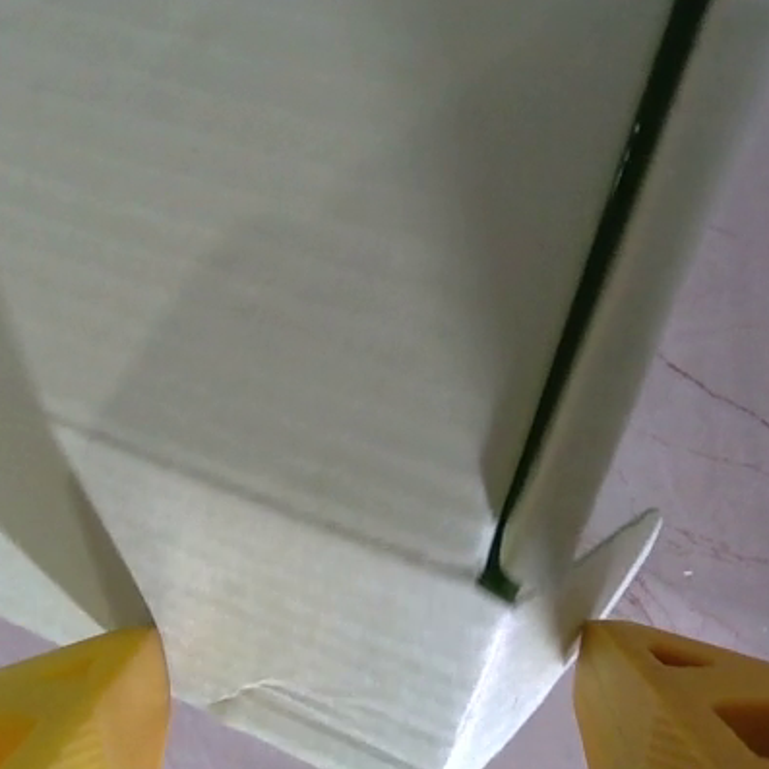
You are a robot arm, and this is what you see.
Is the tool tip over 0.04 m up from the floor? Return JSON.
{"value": false}
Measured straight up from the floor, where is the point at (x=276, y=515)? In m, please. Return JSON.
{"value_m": 0.034}
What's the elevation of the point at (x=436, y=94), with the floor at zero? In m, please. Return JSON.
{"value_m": 0.036}
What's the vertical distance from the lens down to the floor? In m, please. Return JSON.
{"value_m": 0.100}
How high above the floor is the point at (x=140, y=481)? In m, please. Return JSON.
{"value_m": 0.034}
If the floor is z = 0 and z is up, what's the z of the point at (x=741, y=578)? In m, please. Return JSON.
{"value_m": 0.000}
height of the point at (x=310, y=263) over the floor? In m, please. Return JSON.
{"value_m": 0.036}
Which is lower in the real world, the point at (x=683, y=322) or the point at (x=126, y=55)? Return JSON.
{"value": "point at (x=683, y=322)"}
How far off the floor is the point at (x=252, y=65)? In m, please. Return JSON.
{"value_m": 0.037}
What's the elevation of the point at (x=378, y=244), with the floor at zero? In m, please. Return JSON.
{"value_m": 0.036}
